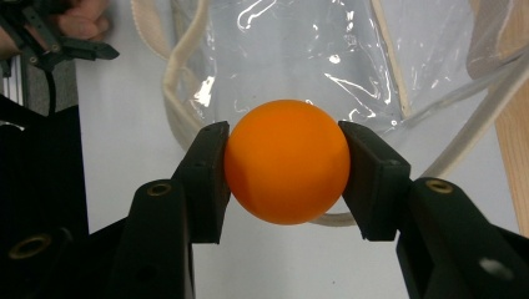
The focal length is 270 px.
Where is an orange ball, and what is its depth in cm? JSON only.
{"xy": [287, 161], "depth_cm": 8.6}
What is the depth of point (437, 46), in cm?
30.9
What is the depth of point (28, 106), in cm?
110.3
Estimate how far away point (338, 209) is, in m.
0.313
